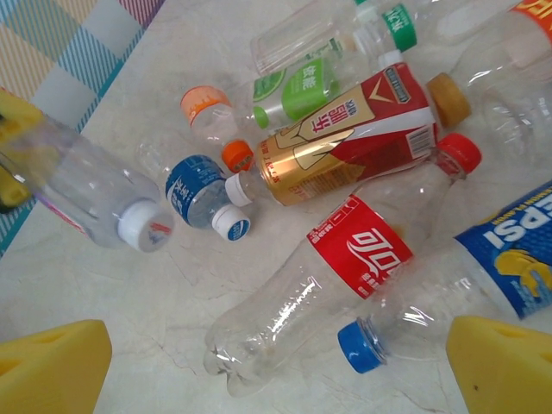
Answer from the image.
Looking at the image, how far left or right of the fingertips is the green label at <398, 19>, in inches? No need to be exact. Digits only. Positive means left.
-4
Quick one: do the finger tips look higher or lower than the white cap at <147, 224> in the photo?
lower
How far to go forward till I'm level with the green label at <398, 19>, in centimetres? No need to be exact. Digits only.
27
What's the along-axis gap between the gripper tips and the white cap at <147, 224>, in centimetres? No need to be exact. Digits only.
12
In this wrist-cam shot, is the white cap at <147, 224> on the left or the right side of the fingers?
left
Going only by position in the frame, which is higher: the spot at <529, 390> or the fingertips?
the fingertips
